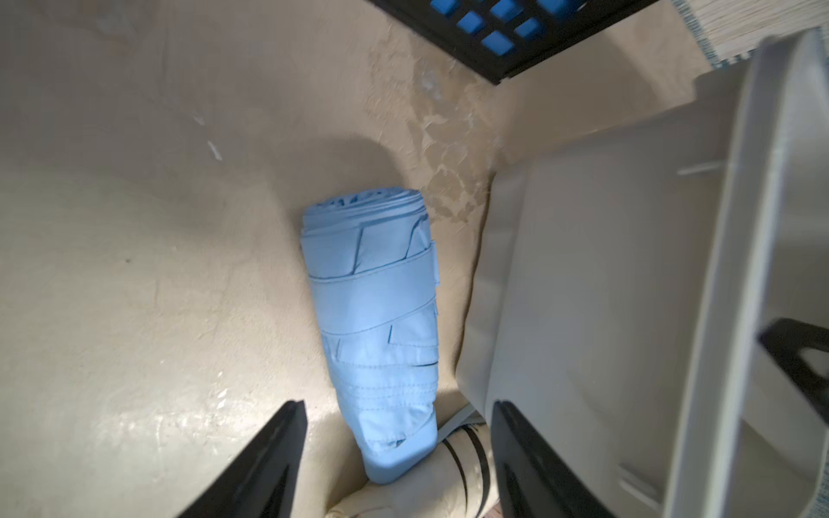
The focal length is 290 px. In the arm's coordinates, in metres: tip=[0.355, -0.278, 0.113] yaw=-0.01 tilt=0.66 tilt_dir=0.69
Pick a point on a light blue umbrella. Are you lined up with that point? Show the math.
Light blue umbrella: pixel (377, 314)
Where the gripper would land, going straight down: (341, 352)
Offset right in the image ≈ 0.016 m
Offset up in the image ≈ 0.018 m
Image right, in the arm's axes = (cos(yaw), sin(yaw)) = (cos(-0.01), sin(-0.01)) = (1.000, -0.010)
Image up, in the arm's axes = (-sin(yaw), cos(yaw)) = (0.010, 1.000)
Move = offset right · image right + offset up · image up = 0.016 · (1.000, -0.010) + 0.018 · (0.010, 1.000) = (0.016, 0.018) m
Target = tip + move = (0.355, -0.278) + (0.016, 0.018) = (0.371, -0.260) m
Length of the move = √(0.016² + 0.018²) = 0.024 m
Lined up (within 0.02 m)? 0.024 ≥ 0.02, so no
